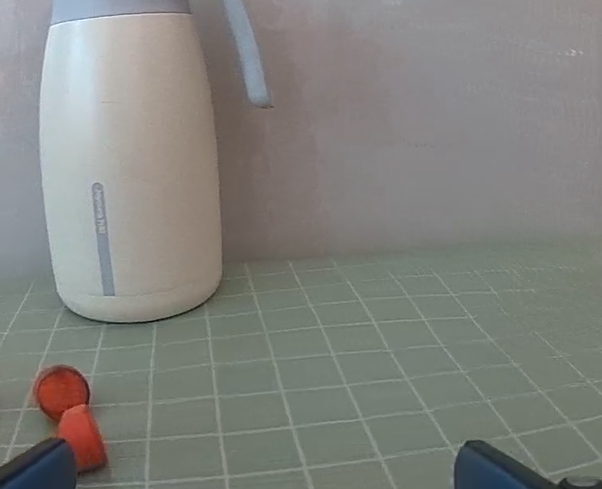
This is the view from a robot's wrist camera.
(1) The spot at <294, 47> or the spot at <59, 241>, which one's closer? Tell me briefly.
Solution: The spot at <59, 241>, by the look of it.
